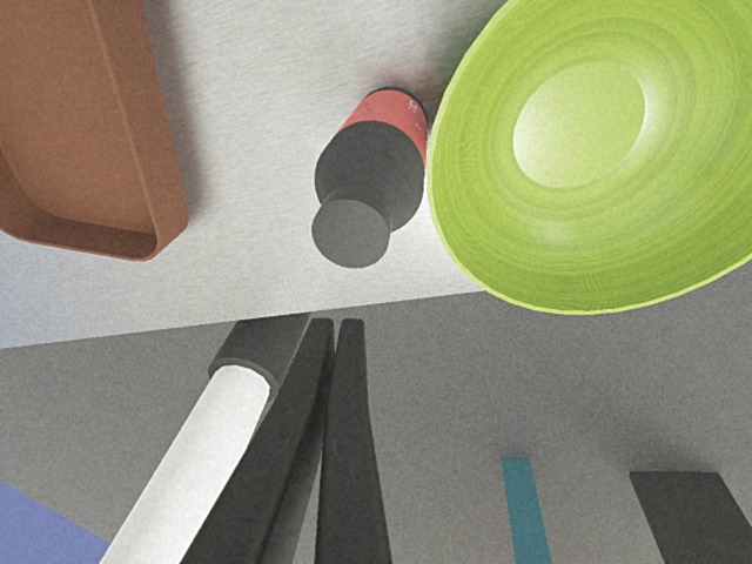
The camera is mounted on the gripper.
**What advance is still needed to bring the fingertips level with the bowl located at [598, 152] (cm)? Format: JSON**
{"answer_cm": 18.1}

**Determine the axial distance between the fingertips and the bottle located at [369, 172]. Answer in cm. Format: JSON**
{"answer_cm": 6.9}

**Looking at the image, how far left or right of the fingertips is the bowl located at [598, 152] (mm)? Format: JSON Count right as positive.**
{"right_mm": 160}

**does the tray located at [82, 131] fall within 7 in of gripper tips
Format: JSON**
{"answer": false}

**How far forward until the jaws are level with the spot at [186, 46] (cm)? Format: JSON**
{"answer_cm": 20.6}

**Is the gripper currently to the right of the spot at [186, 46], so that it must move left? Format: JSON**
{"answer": true}

